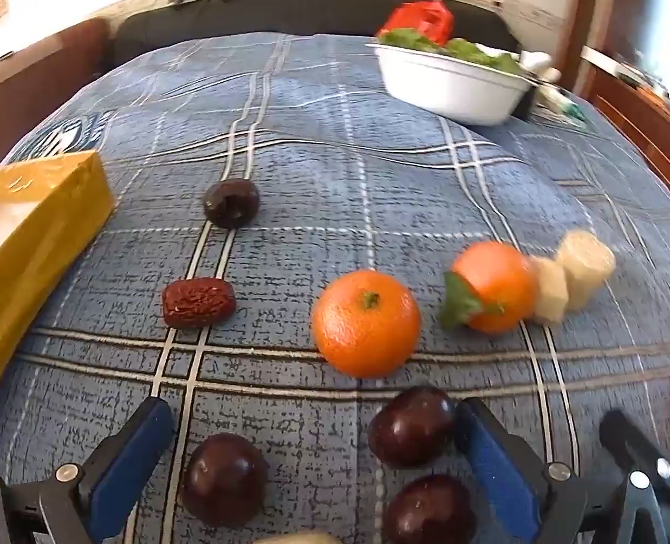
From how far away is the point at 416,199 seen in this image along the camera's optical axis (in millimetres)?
177

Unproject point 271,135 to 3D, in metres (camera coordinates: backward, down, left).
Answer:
(-0.209, -0.093, 0.041)

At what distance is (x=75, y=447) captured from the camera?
0.286ft

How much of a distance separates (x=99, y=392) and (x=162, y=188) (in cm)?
13.3

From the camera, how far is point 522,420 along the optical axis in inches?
4.12

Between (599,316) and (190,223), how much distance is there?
0.227m

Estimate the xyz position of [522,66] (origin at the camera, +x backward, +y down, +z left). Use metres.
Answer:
(-0.270, -0.229, -0.207)

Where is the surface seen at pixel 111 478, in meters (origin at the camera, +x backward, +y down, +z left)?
(-0.056, 0.049, 0.054)

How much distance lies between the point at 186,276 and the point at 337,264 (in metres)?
0.070

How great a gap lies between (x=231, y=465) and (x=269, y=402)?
0.108 feet

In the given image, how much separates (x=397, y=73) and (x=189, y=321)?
0.776 ft

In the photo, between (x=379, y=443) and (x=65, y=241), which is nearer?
(x=379, y=443)

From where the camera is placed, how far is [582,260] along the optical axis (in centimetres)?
12.2

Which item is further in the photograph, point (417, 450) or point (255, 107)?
point (255, 107)

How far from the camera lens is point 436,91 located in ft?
0.708

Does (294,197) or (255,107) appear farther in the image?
(255,107)

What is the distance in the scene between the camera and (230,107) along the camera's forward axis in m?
0.253

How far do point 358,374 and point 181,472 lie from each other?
0.071 metres

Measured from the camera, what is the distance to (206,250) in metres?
0.153

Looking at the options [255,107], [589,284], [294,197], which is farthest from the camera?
[255,107]

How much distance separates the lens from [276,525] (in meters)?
0.081

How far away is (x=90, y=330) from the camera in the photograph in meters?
0.122

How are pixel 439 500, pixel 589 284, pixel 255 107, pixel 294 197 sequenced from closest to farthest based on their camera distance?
pixel 439 500 < pixel 589 284 < pixel 294 197 < pixel 255 107
